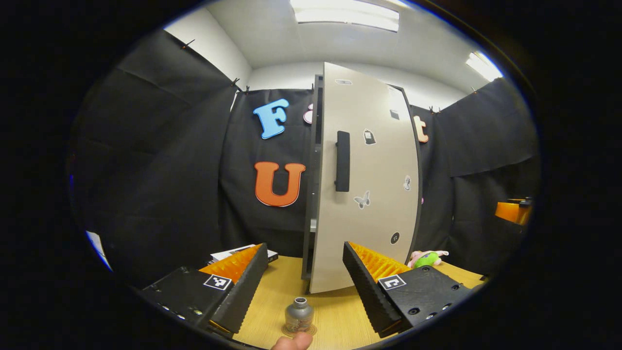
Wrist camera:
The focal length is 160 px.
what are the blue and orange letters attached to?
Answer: they're on the black curtain-like backdrop behind the table.
What's the z-distance of the black handle at (342,160) from the camera, in m? Reply in plain English.
Answer: Estimated at 0.308 m.
Now determine: the point at (185,146) or the point at (432,209), which is farther from the camera? Reply in plain English.
Answer: The point at (432,209) is the more distant one.
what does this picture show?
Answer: a fisheye view from a gripper facing a beige cabinet-like door on a wooden table, with a black backdrop decorated with colourful letters.
How far into the scene is the point at (350,65), counting from the camera, in m? Reply in plain English.
Answer: It's 1.344 m away.
Say the depth of the point at (191,216). (Unit: m) Reply in plain English.
Answer: 0.638 m or so.
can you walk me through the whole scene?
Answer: a gripper with two black jaws lined in orange reaches over a light wooden table, where a small grey bottle sits near a fingertip at the bottom edge. a tall beige door or panel with stickers and a black handle stands in the middle, and there's a green and pink object off to the right. black fabric surrounds the area, with big colourful letters on it and lights on the ceiling above.
